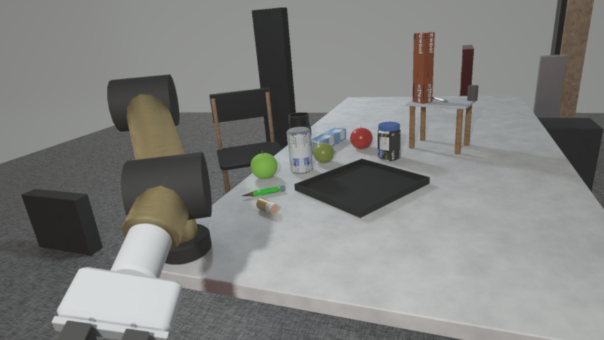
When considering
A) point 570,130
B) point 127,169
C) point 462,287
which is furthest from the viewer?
point 570,130

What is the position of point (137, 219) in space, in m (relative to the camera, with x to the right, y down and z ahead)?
(-0.167, 0.050, 0.405)

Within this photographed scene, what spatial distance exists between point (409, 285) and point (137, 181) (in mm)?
435

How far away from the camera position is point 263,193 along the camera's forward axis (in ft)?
3.283

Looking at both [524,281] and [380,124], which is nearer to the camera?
[524,281]

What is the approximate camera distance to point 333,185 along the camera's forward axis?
1026 millimetres

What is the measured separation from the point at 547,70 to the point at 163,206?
2499 mm

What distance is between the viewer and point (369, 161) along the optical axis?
1.132 m

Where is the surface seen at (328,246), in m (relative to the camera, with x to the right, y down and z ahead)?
(0.051, 0.145, 0.755)

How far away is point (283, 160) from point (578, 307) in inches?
33.81

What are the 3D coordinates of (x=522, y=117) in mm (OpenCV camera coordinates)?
(836, -198, 1506)

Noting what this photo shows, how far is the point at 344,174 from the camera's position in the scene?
109.1 centimetres

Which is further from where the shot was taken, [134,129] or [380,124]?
[380,124]

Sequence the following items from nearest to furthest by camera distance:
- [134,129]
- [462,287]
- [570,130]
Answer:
[134,129] < [462,287] < [570,130]

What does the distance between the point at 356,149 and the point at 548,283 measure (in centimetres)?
76.0

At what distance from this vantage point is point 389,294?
612 mm

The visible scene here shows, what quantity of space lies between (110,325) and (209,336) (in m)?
1.550

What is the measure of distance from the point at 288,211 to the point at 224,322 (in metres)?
1.145

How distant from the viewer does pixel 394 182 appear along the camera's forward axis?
1012 millimetres

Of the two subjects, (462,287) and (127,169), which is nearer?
(127,169)

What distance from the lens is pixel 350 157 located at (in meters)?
1.229

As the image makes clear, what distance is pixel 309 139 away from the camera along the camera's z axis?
3.630 feet

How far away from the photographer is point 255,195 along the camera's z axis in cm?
99.6
